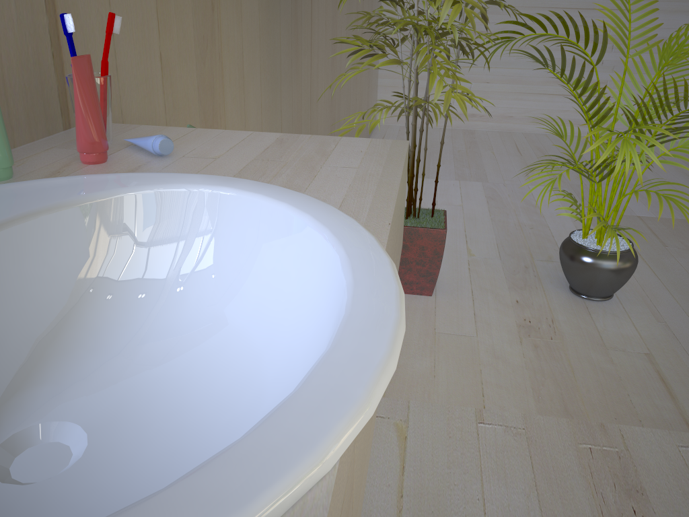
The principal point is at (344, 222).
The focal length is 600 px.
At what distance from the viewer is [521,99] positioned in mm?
5934

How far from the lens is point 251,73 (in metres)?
1.85

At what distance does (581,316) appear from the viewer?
1993 mm

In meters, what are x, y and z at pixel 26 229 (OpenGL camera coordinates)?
(-0.30, -0.01, -0.55)

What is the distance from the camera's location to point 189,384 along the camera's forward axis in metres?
0.55

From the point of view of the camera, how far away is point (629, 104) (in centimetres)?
199

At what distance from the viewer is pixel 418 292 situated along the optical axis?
6.89ft

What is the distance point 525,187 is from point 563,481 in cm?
226

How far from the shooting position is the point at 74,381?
0.56m

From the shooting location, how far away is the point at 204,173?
2.39 ft

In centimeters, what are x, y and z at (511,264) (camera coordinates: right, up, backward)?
(67, -17, -237)

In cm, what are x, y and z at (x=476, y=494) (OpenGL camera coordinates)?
(28, -58, -126)

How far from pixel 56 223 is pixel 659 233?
3.59 meters

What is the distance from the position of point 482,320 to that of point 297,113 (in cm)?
117

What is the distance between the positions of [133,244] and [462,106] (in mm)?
1294

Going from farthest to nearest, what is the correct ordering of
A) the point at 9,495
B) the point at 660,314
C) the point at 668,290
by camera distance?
the point at 668,290, the point at 660,314, the point at 9,495

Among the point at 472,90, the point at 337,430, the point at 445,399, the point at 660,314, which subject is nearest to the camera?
the point at 337,430

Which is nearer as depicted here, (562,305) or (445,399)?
(445,399)

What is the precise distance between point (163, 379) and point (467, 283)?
1766mm

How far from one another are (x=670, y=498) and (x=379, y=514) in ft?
2.05

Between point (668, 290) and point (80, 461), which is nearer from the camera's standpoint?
point (80, 461)

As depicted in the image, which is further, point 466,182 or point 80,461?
point 466,182

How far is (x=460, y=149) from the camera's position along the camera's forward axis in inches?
208
